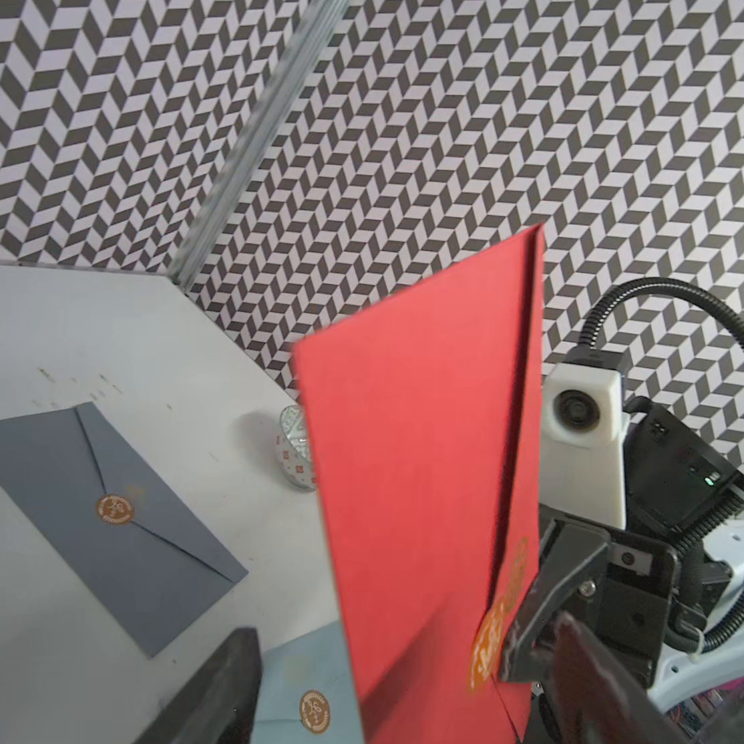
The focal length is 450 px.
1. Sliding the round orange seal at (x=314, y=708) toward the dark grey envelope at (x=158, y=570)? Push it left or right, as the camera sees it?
left
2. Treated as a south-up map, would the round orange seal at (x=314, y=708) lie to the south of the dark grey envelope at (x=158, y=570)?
no
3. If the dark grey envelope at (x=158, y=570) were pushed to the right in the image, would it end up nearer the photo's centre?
yes
